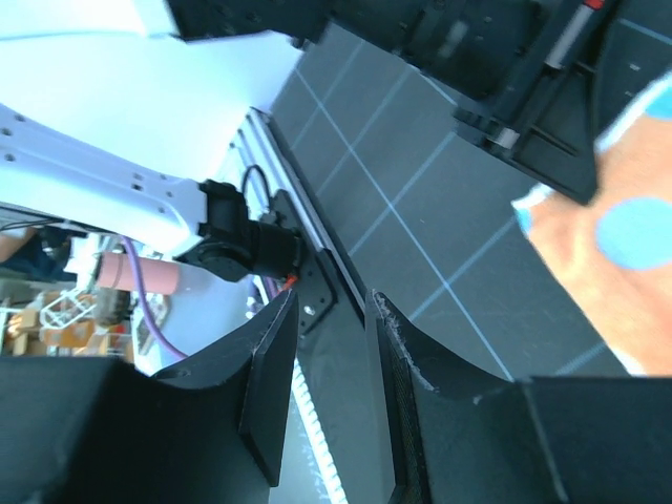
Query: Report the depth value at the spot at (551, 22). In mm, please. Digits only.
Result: 196
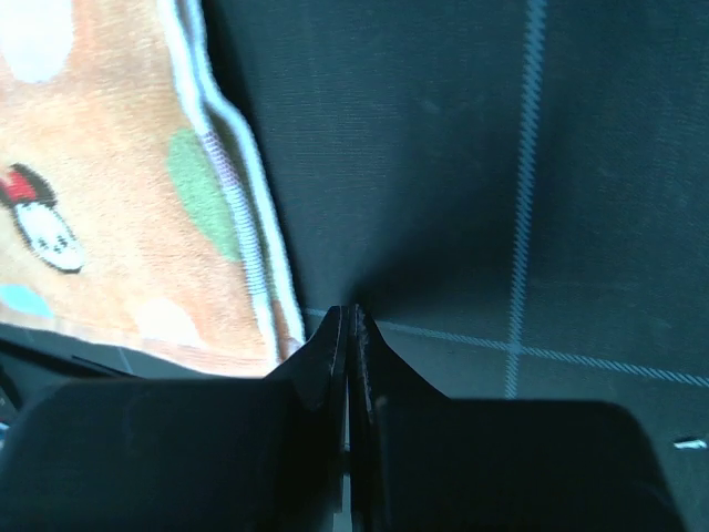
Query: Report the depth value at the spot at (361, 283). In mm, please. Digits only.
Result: 144
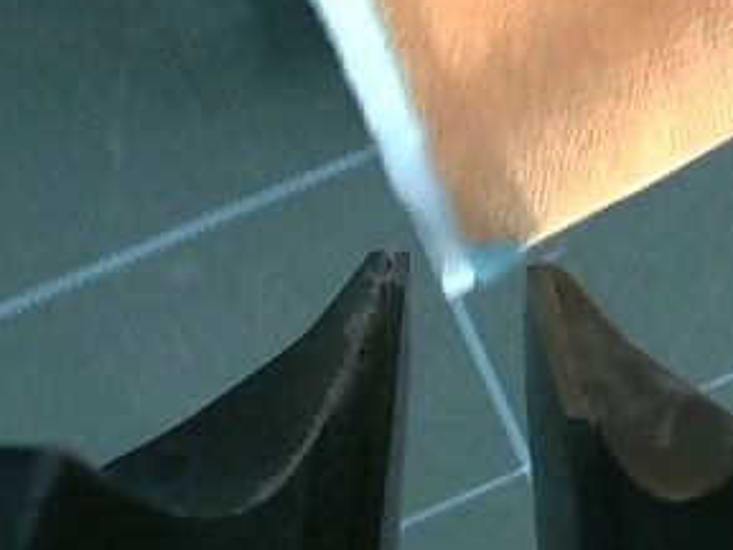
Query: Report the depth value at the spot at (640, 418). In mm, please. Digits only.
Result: 84
